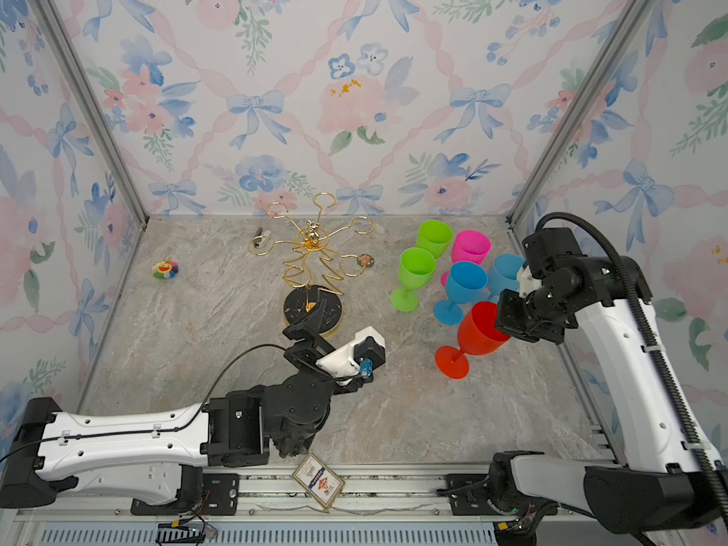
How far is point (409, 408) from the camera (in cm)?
86.6
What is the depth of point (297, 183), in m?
1.179
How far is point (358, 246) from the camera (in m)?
1.166
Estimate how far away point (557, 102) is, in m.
0.975
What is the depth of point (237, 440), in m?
0.467
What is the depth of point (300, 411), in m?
0.424
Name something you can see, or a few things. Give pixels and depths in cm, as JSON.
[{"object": "gold wire glass rack", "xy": [320, 275], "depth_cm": 86.9}, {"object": "blue back wine glass", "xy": [467, 283], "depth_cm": 88.6}, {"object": "magenta wine glass", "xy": [468, 245], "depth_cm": 100.2}, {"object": "aluminium base rail", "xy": [409, 497], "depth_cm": 76.9}, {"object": "colourful small toy", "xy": [167, 269], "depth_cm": 108.6}, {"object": "small white grey device", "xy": [261, 234], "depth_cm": 116.7}]
